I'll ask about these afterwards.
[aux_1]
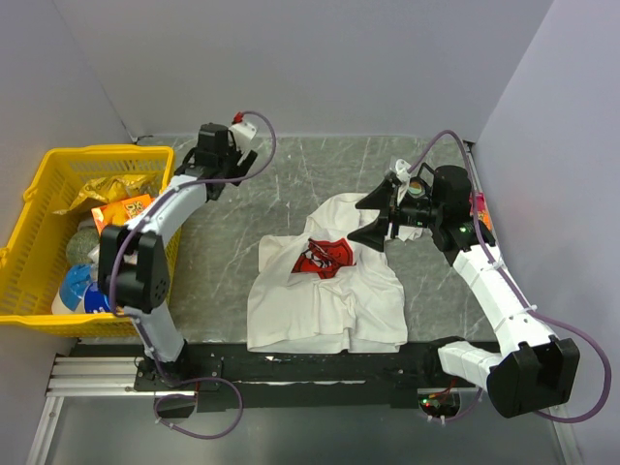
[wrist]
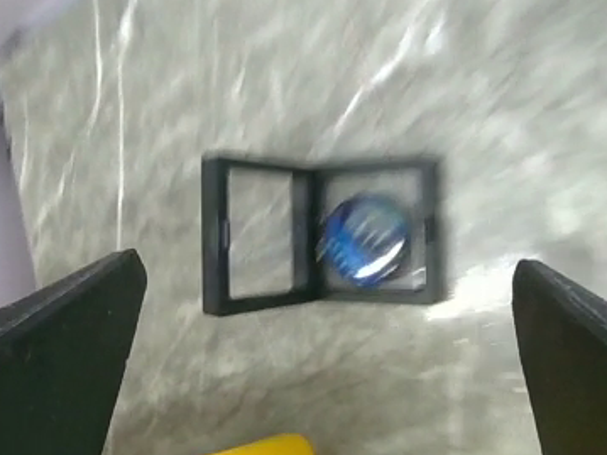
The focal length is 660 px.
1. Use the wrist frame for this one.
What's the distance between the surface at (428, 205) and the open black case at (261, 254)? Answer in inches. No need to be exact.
approximately 4in
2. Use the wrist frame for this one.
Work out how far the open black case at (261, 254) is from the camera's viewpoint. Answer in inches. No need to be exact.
approximately 15in
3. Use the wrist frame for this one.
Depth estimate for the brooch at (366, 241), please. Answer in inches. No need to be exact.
approximately 13in
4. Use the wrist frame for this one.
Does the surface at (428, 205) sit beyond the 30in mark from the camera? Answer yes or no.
no
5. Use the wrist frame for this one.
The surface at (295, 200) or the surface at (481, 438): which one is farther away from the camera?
the surface at (295, 200)
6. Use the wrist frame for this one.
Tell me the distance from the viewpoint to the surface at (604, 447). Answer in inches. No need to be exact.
approximately 4in
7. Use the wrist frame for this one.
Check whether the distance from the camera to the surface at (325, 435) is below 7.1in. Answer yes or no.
no
